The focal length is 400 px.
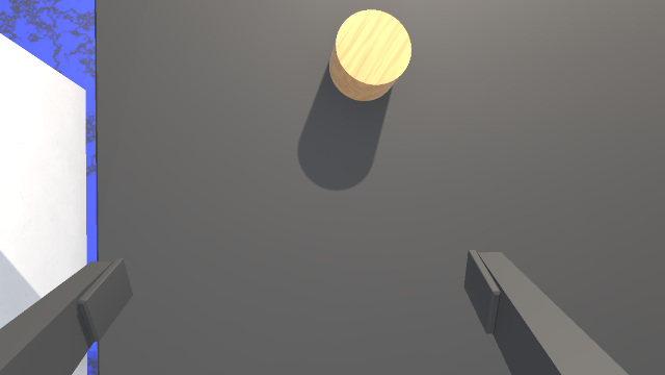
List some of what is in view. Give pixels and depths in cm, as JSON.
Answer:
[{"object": "cylinder", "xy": [369, 55], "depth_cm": 25.5}]

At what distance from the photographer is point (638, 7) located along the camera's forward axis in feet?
1.065

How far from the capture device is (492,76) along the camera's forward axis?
0.994 ft

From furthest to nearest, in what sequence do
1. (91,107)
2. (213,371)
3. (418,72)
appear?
(91,107)
(418,72)
(213,371)

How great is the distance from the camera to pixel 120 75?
268mm

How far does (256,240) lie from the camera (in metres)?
0.271

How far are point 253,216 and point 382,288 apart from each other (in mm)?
103

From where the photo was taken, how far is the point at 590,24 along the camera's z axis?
1.042 ft

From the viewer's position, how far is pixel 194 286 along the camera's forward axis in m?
0.263

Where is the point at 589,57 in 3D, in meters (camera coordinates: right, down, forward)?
(0.204, -0.103, 0.315)

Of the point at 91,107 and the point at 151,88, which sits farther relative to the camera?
the point at 91,107

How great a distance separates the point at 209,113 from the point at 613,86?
1.023ft

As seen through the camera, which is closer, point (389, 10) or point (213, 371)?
point (213, 371)

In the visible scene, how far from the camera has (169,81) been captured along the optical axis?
0.892 feet

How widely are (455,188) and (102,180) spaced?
0.244 metres

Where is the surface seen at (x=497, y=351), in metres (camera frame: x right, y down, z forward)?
(0.119, 0.118, 0.286)

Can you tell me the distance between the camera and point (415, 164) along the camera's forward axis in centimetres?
29.0

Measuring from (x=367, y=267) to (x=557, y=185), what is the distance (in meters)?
0.159
